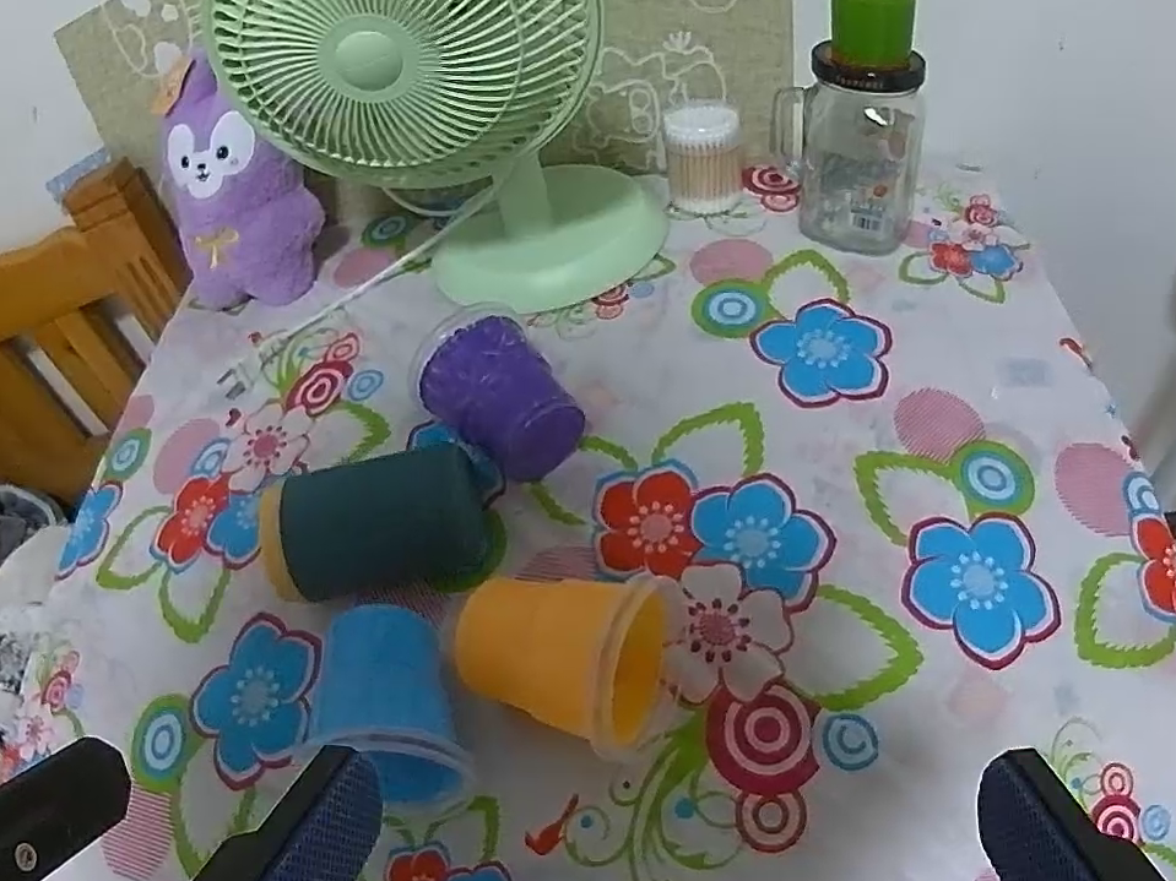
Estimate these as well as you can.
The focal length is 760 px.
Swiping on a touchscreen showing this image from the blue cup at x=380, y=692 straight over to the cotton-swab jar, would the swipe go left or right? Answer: Right.
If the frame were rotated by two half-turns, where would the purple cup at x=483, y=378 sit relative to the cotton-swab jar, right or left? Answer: Left.
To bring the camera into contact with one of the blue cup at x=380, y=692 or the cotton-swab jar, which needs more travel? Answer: The cotton-swab jar.
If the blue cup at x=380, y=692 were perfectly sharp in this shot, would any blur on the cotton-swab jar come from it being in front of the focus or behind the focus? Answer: Behind the focus.
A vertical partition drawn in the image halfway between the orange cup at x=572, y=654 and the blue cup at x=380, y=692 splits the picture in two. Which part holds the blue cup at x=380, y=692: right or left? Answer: Left.
